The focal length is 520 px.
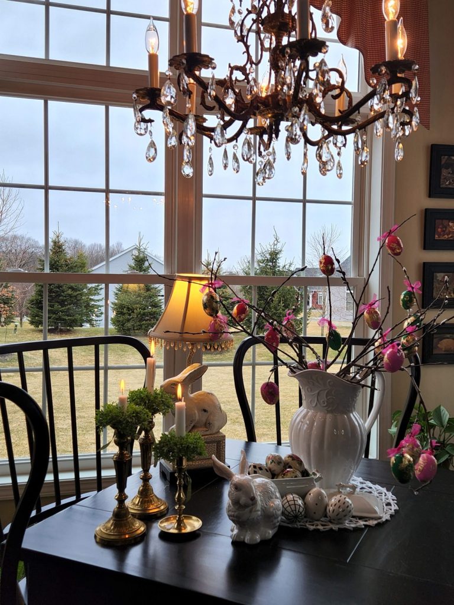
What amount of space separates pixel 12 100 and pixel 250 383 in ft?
5.59

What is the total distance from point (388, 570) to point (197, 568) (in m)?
0.36

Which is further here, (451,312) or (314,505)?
(451,312)

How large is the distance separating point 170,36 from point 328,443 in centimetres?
207

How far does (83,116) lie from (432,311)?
196 cm

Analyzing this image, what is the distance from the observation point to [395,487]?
1.39 m

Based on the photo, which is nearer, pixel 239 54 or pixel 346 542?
pixel 346 542

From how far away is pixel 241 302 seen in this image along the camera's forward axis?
1.30 m

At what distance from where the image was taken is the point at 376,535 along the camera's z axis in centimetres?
111

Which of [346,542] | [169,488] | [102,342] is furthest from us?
[102,342]

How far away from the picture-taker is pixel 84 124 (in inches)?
94.0

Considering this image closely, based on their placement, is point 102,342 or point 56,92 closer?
point 102,342

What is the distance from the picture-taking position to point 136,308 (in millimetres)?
2463

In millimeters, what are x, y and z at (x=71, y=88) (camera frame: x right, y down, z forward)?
(-699, -965, 2340)

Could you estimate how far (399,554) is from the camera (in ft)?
3.38

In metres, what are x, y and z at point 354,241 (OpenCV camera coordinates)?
(0.67, -0.32, 2.73)

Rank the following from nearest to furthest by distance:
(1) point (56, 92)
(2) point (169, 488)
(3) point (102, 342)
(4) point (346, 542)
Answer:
1. (4) point (346, 542)
2. (2) point (169, 488)
3. (3) point (102, 342)
4. (1) point (56, 92)

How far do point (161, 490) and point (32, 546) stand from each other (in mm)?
369

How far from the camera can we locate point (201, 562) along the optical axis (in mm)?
983

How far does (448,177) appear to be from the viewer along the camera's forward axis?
267 cm

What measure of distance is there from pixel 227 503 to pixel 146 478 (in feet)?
0.62

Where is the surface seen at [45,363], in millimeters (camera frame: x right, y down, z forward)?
(-614, 207, 1760)

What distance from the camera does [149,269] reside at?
248 centimetres
